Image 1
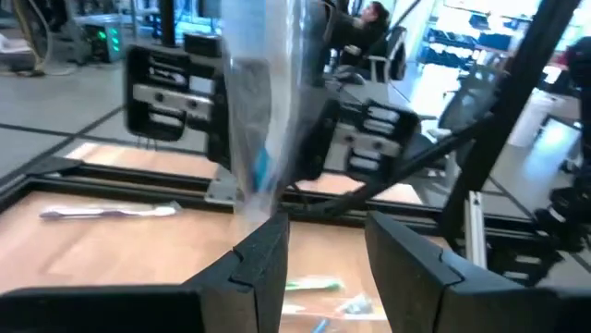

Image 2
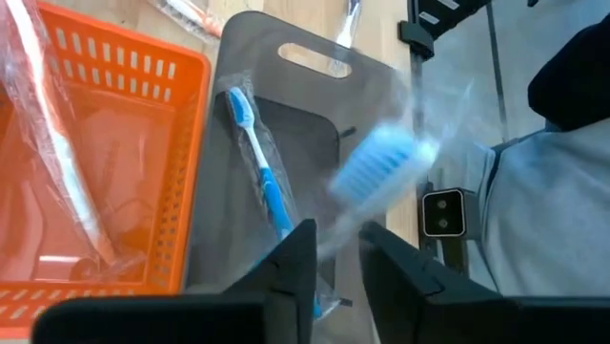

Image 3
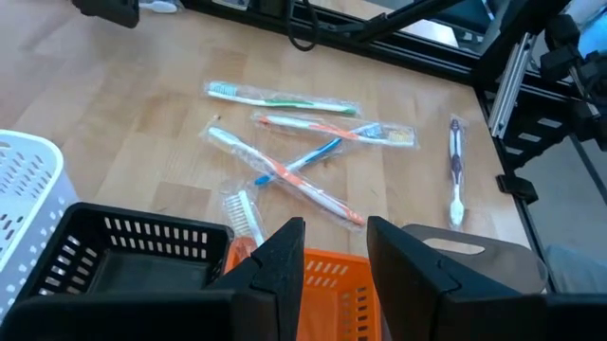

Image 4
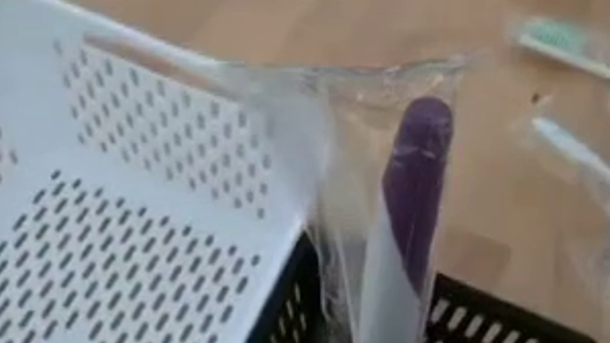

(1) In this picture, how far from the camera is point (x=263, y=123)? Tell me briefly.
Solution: About 24 cm from the camera.
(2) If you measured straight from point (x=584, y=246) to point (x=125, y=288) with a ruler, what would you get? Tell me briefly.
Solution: About 21 cm apart.
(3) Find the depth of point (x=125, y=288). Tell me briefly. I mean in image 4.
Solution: Maybe 27 cm.
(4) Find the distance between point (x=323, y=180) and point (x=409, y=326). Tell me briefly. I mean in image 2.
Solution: It's about 21 cm.
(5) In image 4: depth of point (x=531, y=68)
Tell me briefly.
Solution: Estimated at 36 cm.
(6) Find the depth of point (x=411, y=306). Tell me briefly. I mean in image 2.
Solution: It's 6 cm away.
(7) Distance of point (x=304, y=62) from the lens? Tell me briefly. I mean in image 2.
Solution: 22 cm or so.
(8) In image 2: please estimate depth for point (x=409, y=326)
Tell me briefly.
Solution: 7 cm or so.
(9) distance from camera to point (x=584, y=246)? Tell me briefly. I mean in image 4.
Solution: Estimated at 30 cm.
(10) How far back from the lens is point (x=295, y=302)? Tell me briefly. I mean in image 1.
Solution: Depth: 38 cm.
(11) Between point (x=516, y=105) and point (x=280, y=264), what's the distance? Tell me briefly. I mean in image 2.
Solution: That's roughly 247 cm.
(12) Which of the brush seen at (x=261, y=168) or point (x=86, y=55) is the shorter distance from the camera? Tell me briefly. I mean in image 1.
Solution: It's the brush seen at (x=261, y=168).
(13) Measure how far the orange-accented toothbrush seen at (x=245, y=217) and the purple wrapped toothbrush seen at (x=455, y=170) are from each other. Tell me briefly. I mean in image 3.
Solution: 29 cm
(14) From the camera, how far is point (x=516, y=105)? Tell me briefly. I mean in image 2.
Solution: The camera is 205 cm from point (x=516, y=105).
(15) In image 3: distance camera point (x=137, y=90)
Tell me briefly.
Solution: It's 34 cm away.
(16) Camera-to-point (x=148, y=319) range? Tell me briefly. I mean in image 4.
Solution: It's about 26 cm away.
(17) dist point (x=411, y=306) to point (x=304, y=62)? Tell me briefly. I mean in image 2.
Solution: approx 19 cm
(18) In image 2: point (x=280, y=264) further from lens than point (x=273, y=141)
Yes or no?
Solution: no
